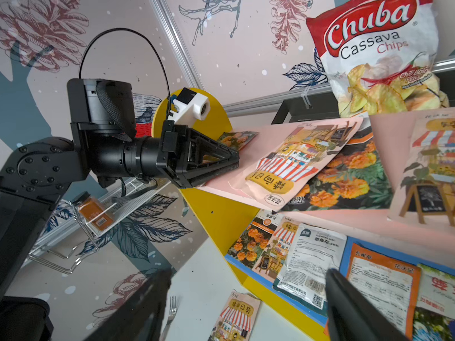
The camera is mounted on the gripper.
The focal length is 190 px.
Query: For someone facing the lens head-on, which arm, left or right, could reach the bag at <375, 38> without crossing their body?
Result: left
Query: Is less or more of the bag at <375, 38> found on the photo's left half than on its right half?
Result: less
